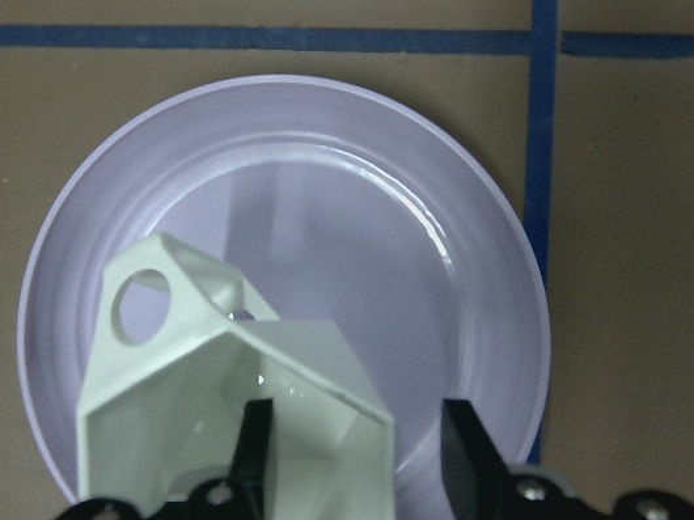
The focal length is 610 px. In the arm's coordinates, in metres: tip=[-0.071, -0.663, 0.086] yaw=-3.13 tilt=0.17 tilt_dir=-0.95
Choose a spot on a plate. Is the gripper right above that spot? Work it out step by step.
Plate: pixel (328, 210)
Spot straight below the gripper: (367, 396)
Gap right in the picture ≈ -0.015 m
Gap up in the picture ≈ 0.061 m
Picture right, in the arm's axes = (cos(yaw), sin(yaw)) = (cos(-3.13), sin(-3.13)) = (-1.000, -0.012)
Picture up, in the arm's axes = (-sin(yaw), cos(yaw)) = (0.012, -1.000)
Move = gap right × picture right + gap up × picture up = -0.015 × (-1.000, -0.012) + 0.061 × (0.012, -1.000) = (0.016, -0.061) m
New position = tip + move = (-0.071, -0.663) + (0.016, -0.061) = (-0.055, -0.724) m
Distance to move = √(0.016² + (-0.061)²) = 0.063 m
Lined up (within 0.02 m)? 0.063 ≥ 0.02, so no
